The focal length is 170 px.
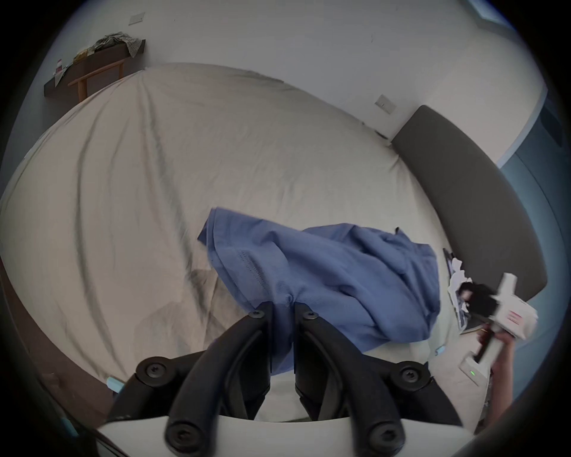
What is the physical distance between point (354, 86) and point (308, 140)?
99.8cm

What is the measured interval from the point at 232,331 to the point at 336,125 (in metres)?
0.867

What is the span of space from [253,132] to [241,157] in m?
0.120

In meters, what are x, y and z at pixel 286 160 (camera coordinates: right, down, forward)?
(0.002, -0.152, 0.354)

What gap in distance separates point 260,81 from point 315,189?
2.961ft

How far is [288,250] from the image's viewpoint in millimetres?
167

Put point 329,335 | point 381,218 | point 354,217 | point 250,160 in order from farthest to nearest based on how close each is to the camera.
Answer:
1. point 381,218
2. point 354,217
3. point 250,160
4. point 329,335

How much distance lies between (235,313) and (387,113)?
161.0 cm

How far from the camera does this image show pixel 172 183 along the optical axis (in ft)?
0.715

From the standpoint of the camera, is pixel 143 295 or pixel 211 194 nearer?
pixel 143 295

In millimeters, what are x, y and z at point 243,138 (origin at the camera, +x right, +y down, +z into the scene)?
(-95, -208, 342)

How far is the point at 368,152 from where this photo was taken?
658 mm

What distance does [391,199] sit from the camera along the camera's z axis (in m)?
0.493

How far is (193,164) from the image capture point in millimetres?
250

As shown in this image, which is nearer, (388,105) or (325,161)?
(325,161)

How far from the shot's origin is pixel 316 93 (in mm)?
976

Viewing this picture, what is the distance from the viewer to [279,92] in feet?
2.279

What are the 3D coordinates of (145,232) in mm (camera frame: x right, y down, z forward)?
(-181, 4, 170)

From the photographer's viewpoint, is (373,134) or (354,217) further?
(373,134)

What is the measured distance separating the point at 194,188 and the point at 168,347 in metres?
0.217

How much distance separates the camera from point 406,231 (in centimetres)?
43.0

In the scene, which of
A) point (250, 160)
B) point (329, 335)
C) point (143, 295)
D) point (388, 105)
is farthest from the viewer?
point (388, 105)

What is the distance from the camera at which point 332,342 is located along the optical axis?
6.3cm
